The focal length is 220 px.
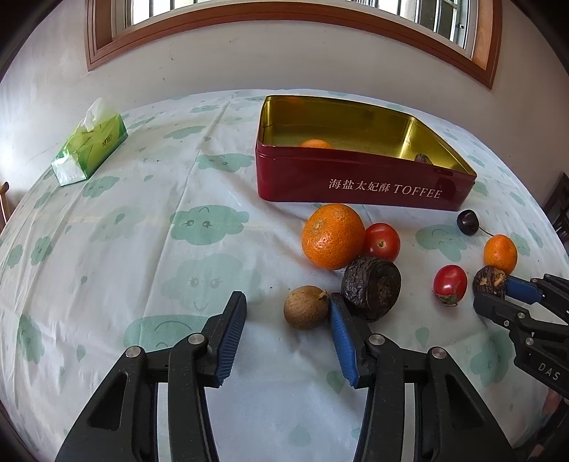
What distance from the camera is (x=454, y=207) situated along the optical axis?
193mm

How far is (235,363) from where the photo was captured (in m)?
0.10

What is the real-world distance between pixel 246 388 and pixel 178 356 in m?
0.05

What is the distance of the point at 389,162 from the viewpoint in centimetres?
15.3

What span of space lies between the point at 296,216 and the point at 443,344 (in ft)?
0.49

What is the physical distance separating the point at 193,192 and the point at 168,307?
0.378 ft

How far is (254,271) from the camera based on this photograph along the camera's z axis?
5.61 inches

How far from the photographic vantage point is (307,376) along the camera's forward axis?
10.1 cm

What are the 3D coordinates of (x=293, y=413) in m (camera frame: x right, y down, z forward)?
(0.004, 0.089, 0.087)

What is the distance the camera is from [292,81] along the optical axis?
537 millimetres

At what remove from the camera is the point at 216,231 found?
16.3 cm

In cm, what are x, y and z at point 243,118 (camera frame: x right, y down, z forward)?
(-7.1, -20.4, 32.1)

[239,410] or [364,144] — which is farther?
[364,144]

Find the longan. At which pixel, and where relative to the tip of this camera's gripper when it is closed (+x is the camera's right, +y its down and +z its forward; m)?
(306,307), offset (0.011, 0.000, -0.022)

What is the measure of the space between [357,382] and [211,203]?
0.17 metres

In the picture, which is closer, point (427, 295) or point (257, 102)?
point (427, 295)

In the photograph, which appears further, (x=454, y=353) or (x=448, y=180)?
(x=448, y=180)

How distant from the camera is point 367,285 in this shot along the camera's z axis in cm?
10.7
